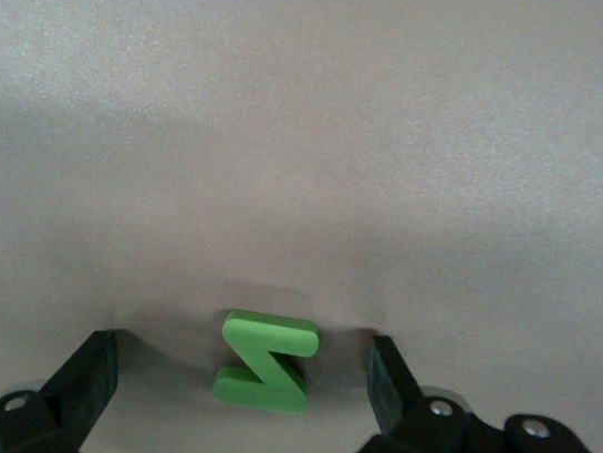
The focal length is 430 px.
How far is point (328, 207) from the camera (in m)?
0.142
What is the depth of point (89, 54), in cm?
13.8
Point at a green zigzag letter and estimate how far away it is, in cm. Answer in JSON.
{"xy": [270, 384], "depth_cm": 14.1}
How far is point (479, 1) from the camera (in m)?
0.136
